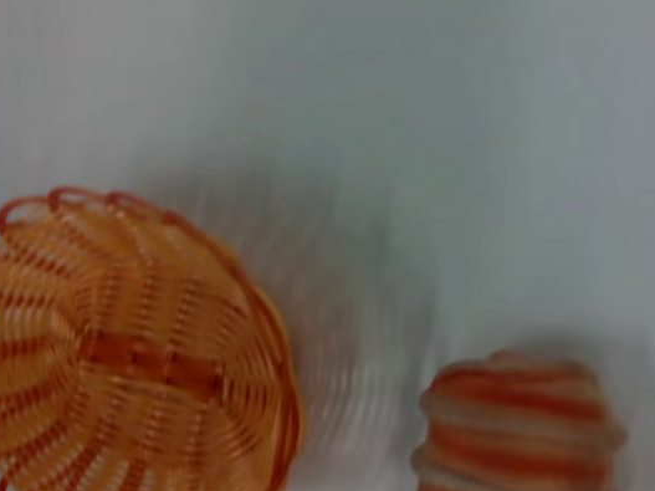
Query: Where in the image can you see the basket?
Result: (x=114, y=364)
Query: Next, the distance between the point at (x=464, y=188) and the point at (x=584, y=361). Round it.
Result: 7 centimetres
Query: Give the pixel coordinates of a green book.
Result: not in view
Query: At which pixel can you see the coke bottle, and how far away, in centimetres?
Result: no coke bottle in view
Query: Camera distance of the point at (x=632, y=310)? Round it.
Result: 24 centimetres
